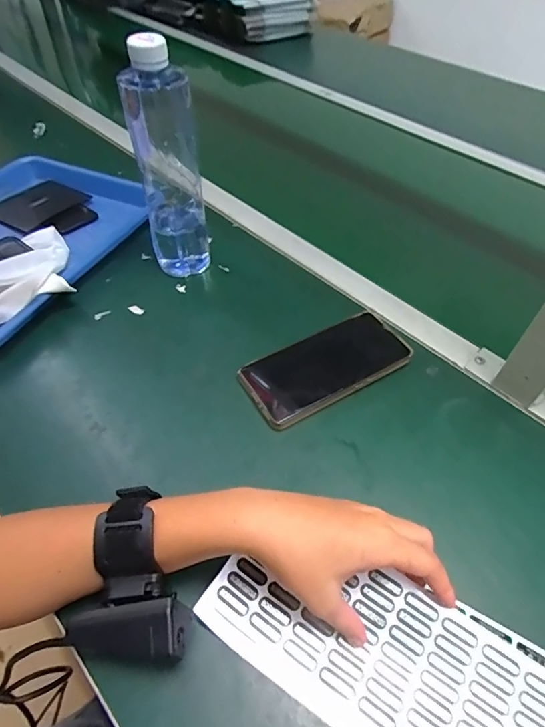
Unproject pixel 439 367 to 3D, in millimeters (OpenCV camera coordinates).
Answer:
(170, 4, 443)

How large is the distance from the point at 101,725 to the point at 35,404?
12.36 inches

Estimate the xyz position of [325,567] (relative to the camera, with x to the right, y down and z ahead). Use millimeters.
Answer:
(31, 118, 251)

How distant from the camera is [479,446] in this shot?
38.4cm

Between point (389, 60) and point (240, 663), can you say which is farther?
point (389, 60)

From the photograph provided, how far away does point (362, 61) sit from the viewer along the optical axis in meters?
1.328

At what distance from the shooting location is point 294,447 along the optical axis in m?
0.382

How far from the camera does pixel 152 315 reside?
48.7 cm

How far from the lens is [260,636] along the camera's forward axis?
0.285 meters

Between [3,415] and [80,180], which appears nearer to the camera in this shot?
[3,415]

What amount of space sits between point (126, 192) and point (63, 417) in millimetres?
399

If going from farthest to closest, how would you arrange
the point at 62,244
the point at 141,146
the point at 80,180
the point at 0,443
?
the point at 80,180 > the point at 62,244 > the point at 141,146 > the point at 0,443

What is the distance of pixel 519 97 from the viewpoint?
135.6 centimetres

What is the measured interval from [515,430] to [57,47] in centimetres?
186.3

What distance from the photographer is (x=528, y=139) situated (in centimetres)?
142.9

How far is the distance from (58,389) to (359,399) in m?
0.286

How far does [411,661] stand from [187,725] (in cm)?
14.3

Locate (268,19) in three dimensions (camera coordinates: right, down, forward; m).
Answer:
(-0.009, -0.841, 1.061)

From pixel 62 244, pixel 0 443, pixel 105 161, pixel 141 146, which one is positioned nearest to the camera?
pixel 0 443

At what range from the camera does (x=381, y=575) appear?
11.91 inches

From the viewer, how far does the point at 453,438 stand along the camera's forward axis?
389mm

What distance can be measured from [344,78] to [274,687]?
60.86 inches

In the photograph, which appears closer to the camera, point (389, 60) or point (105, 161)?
point (105, 161)
